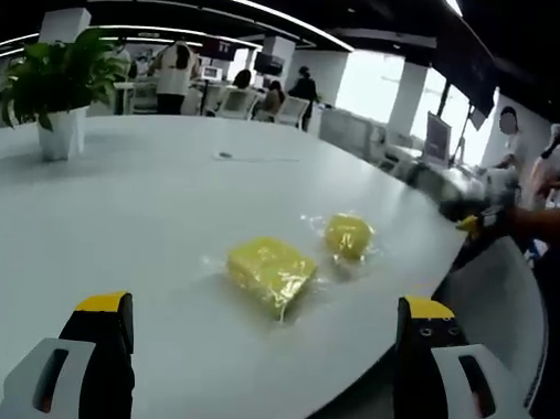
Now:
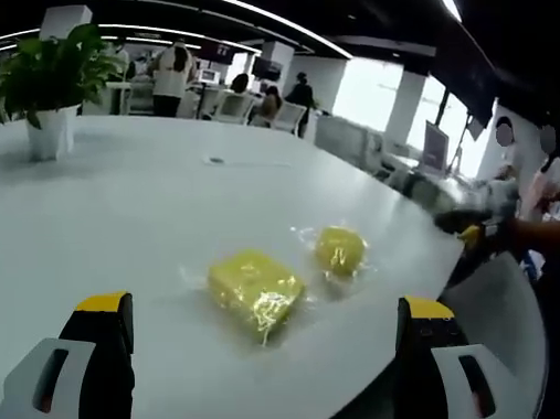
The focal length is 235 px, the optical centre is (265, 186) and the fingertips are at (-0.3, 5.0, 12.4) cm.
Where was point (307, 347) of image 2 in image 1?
[319, 325]
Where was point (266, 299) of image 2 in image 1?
[283, 278]
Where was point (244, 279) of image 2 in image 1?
[260, 262]
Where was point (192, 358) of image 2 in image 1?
[214, 337]
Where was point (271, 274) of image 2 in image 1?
[284, 257]
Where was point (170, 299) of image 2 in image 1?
[188, 285]
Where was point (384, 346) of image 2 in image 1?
[387, 332]
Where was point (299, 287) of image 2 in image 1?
[311, 269]
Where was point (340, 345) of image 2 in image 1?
[350, 323]
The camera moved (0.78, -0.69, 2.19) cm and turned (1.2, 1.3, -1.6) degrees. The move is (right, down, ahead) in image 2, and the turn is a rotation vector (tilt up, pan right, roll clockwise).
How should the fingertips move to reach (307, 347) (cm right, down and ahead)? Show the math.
In image 1: (319, 325)
Lens distortion: too large to triangulate
Depth ≈ 20.3 cm
Right of the camera ≈ 4.4 cm
Down from the camera ≈ 17.1 cm
Offset = (right, down, depth) - fingertips = (4.4, 17.1, 20.3) - (-0.3, 5.0, 12.4) = (4.7, 12.1, 7.9) cm
Between the fingers? no
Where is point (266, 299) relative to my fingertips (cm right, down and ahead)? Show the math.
In image 1: (283, 278)
Lens distortion: too large to triangulate
Depth ≈ 21.1 cm
Right of the camera ≈ 0.1 cm
Down from the camera ≈ 11.1 cm
Offset = (right, down, depth) - fingertips = (0.1, 11.1, 21.1) - (-0.3, 5.0, 12.4) = (0.4, 6.1, 8.7) cm
Between the fingers? no
